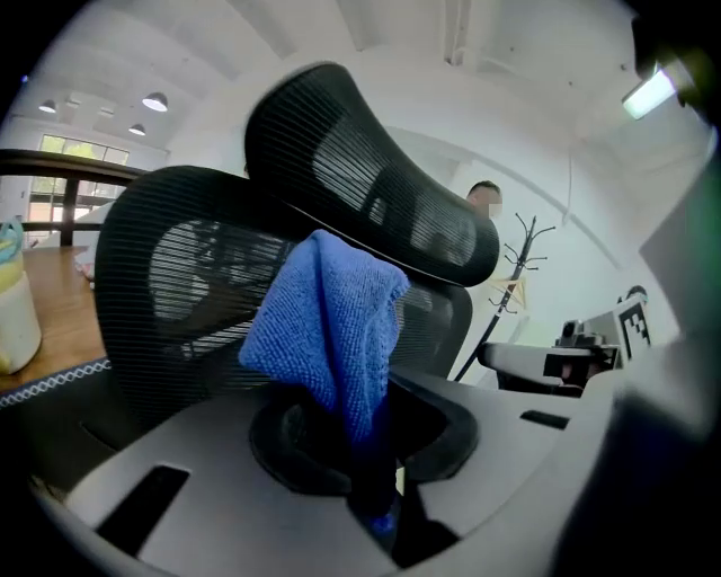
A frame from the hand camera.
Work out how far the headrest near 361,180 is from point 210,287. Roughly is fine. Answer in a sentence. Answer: The Euclidean distance from the headrest near 361,180 to point 210,287 measures 15 cm.
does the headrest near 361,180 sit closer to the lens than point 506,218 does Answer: yep
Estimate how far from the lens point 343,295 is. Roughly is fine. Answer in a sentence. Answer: Looking through the camera, point 343,295 is about 7 cm away.
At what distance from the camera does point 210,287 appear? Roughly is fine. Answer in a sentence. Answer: The camera sees point 210,287 at a depth of 10 cm.
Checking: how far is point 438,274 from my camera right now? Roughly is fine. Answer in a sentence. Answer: The z-distance from the camera to point 438,274 is 24 cm.
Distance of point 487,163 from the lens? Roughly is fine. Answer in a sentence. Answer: Seen from the camera, point 487,163 lies at a depth of 107 cm.
